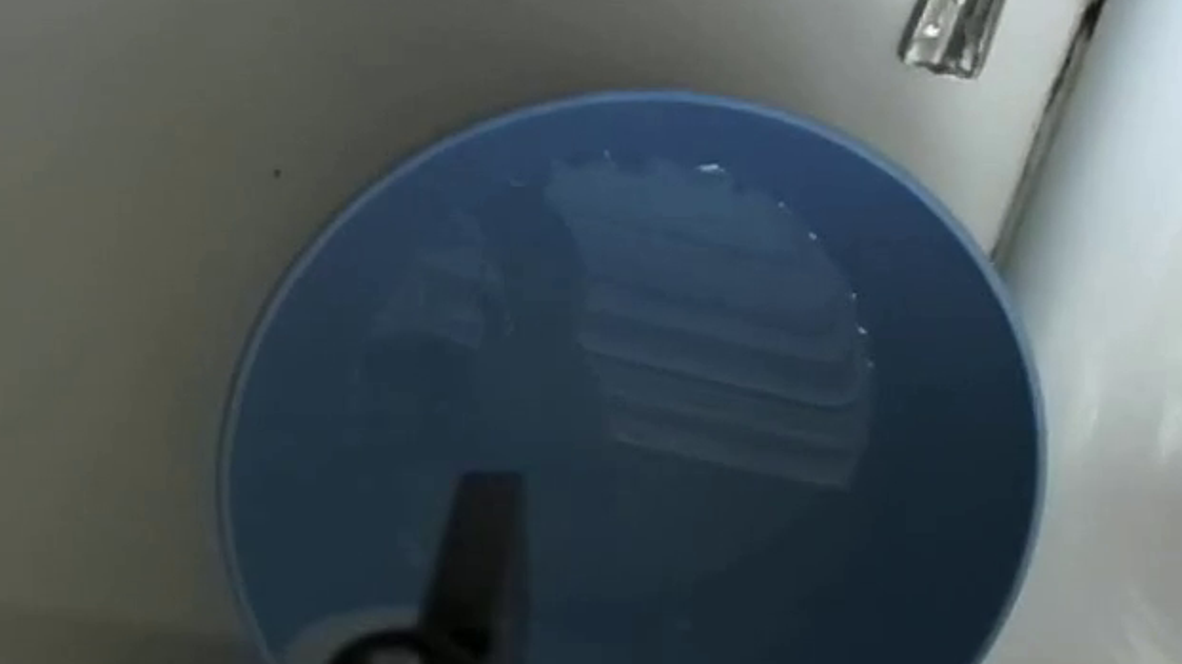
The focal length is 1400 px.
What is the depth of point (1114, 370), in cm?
35.7
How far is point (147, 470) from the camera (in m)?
0.337
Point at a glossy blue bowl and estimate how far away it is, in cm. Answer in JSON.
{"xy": [644, 303], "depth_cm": 33.3}
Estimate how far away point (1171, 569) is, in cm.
37.9
